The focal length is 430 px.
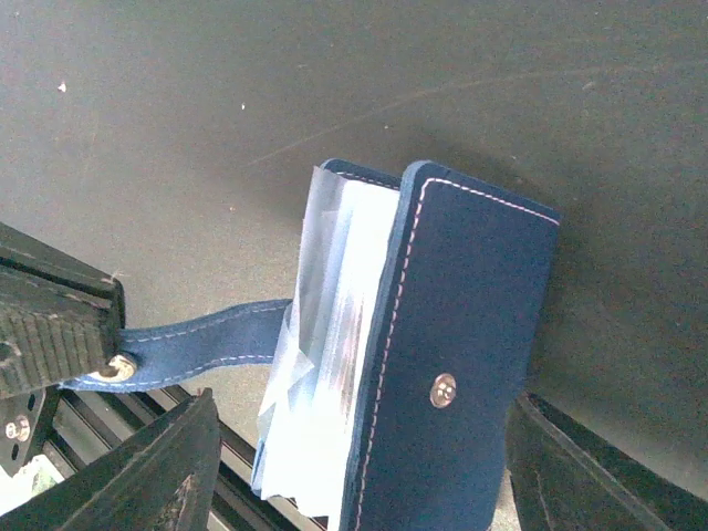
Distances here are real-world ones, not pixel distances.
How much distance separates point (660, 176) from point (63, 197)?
1.027 ft

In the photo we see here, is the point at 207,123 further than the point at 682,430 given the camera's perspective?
Yes

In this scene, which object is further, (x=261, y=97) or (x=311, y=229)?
(x=261, y=97)

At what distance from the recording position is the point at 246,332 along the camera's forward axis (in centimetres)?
10.7

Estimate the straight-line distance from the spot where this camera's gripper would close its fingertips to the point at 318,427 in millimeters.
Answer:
17

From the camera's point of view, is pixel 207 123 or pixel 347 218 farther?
pixel 207 123

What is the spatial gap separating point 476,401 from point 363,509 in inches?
1.54

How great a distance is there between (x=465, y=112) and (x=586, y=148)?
4.4cm

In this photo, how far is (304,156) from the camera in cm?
19.2

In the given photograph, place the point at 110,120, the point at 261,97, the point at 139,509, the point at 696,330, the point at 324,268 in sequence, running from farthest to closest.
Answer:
1. the point at 110,120
2. the point at 261,97
3. the point at 696,330
4. the point at 324,268
5. the point at 139,509

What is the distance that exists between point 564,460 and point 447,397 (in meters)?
0.038

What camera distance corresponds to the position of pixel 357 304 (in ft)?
0.346

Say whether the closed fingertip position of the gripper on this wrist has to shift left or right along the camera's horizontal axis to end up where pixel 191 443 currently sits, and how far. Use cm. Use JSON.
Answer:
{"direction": "left", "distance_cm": 3.2}

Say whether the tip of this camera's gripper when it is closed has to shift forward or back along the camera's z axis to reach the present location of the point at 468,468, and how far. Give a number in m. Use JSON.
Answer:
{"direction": "forward", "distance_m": 0.019}

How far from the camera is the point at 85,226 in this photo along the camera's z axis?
0.857 ft

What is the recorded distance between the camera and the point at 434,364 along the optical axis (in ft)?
0.330

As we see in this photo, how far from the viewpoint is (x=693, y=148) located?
5.08 inches

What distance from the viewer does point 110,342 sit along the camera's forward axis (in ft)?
0.274

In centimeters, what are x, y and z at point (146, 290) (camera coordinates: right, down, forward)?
(-11.0, 1.3, 23.4)

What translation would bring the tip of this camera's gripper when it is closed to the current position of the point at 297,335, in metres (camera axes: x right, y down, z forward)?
(-0.015, -0.017, 0.008)

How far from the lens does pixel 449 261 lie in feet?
0.325

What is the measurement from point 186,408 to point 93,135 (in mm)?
245

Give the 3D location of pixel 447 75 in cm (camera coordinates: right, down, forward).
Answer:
(3.7, -7.3, 16.4)

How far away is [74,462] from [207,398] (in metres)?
0.229

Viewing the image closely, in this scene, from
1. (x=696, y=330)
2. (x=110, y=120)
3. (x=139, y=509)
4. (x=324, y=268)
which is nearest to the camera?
(x=139, y=509)

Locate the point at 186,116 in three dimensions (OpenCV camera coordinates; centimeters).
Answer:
(-8.6, -7.9, 22.6)

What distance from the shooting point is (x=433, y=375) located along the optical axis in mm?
101
